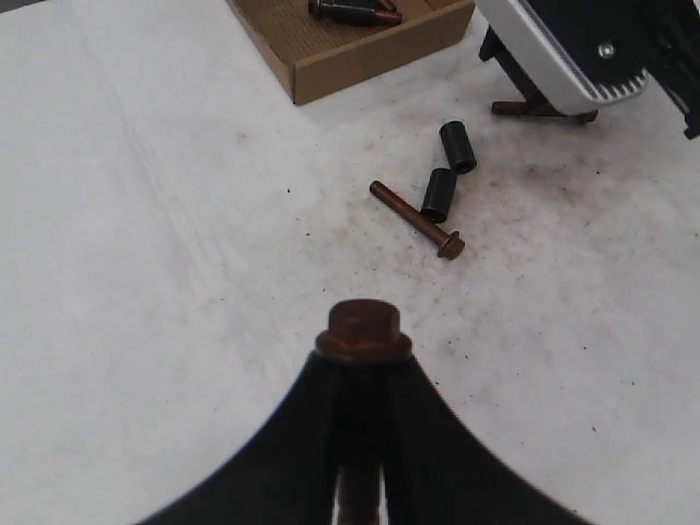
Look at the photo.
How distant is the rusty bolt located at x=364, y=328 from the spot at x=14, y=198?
326 mm.
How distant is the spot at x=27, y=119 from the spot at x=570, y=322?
380 mm.
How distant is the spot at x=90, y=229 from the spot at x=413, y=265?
203 mm.
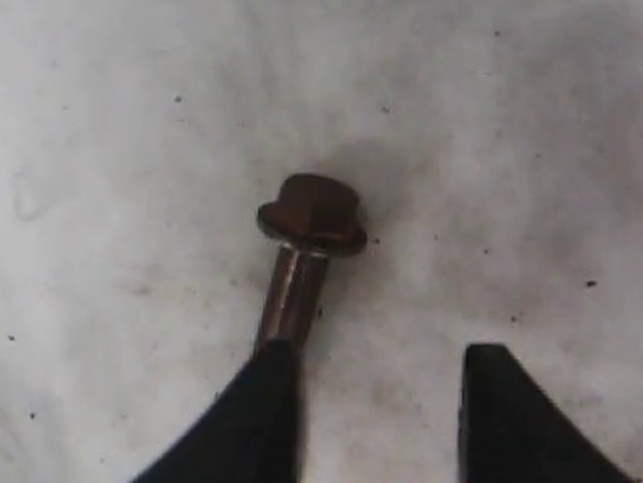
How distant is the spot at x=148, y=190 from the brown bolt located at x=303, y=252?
42 mm.
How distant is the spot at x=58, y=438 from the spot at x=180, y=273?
53 mm.
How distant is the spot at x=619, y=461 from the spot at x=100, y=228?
113 mm.
